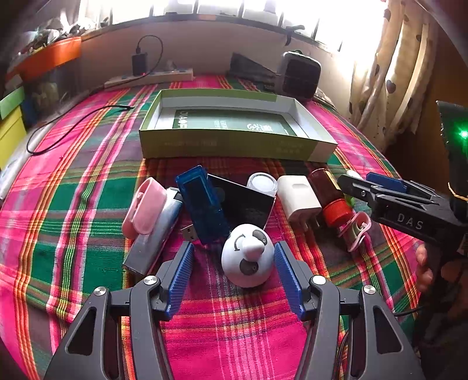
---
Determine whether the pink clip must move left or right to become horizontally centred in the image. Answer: right
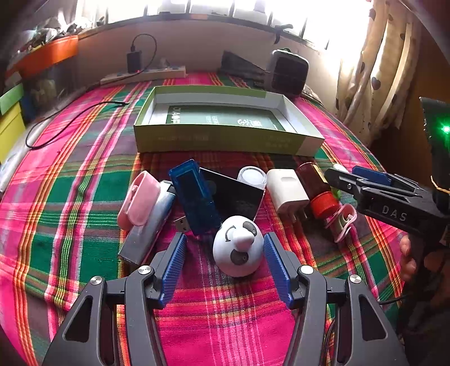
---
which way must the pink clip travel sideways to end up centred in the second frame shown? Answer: right
